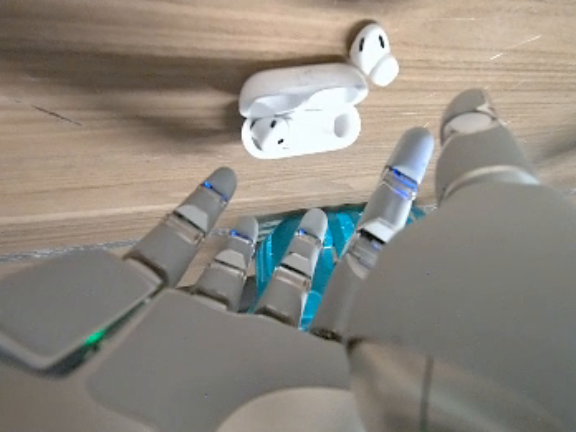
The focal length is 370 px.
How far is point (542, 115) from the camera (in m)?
0.281
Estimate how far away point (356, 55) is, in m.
0.160
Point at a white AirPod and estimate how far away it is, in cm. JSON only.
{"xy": [374, 60], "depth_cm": 15.7}
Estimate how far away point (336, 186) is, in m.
0.326
